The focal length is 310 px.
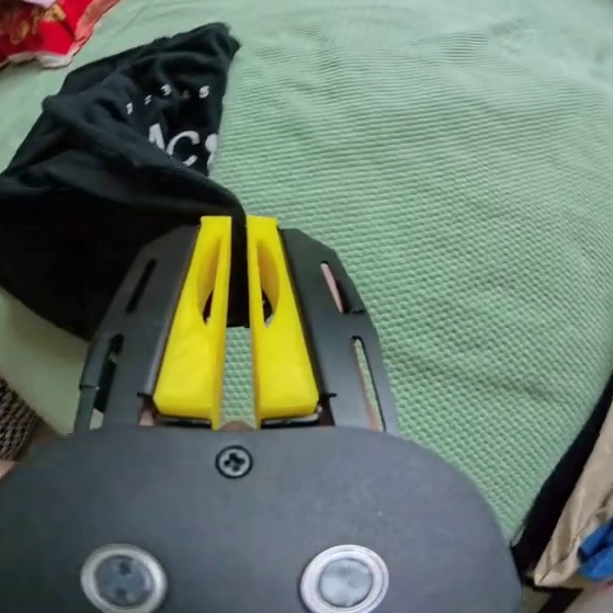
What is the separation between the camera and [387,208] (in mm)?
275

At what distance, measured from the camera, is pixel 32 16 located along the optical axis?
0.850 feet

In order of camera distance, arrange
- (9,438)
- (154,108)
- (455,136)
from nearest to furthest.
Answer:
(154,108)
(455,136)
(9,438)

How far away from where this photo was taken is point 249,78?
0.295 metres

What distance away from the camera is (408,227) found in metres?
0.273

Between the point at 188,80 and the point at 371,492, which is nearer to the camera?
the point at 371,492

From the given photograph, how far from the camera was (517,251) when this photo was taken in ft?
0.872

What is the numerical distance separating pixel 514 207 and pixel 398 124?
0.150 metres

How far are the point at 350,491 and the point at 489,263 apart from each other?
27.7 centimetres

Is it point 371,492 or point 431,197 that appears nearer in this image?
point 371,492

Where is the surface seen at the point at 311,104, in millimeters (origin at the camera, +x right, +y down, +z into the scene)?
(13, -217, 288)

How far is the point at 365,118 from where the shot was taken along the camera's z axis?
0.939 ft

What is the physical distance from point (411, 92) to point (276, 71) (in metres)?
0.165

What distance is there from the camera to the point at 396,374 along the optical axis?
25.8cm

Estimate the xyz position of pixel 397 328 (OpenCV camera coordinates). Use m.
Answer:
(0.077, 0.020, 0.263)

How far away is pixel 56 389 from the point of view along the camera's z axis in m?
0.258

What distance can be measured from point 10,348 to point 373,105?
0.524m
